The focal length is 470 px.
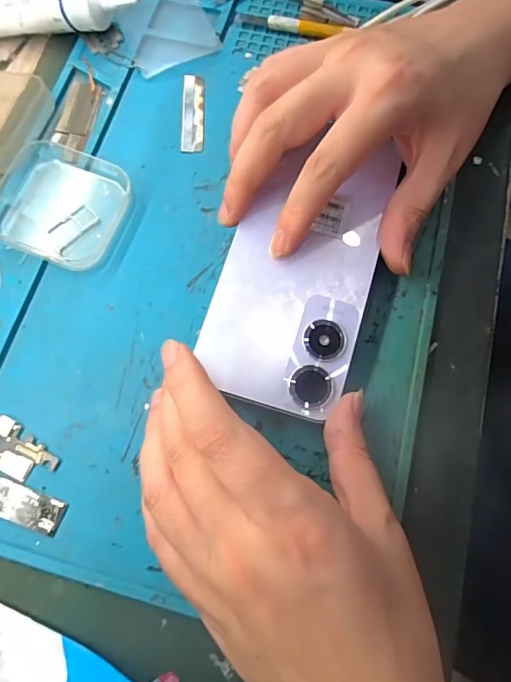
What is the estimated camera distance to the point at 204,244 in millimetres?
259

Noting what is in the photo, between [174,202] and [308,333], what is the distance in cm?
11.0

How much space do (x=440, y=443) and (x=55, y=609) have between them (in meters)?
0.19

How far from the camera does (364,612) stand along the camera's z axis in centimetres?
15.6

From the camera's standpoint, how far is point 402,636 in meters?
0.16

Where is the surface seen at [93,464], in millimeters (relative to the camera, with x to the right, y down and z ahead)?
(-76, 58, 223)

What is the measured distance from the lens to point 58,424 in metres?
0.23

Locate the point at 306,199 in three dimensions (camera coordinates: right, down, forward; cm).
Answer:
(2.4, -6.5, 21.6)

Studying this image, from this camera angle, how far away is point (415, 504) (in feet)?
0.71

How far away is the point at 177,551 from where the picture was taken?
0.18 meters

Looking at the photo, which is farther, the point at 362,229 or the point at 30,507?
the point at 362,229

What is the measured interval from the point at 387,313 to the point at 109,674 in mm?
203

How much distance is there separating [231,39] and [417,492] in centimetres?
28.9

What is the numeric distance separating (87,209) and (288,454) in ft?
0.56

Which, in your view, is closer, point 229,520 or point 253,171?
point 229,520

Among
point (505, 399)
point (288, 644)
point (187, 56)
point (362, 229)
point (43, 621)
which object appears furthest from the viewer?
point (505, 399)

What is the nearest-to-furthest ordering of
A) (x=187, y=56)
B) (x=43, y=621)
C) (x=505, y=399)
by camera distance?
(x=43, y=621) → (x=187, y=56) → (x=505, y=399)

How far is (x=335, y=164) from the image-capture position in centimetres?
20.8

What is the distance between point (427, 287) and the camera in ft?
0.81

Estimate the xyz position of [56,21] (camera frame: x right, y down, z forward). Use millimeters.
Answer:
(-119, -191, 282)

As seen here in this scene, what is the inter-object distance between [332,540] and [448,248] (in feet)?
0.56

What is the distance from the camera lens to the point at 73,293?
0.814 feet

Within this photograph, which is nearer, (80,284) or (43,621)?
(43,621)
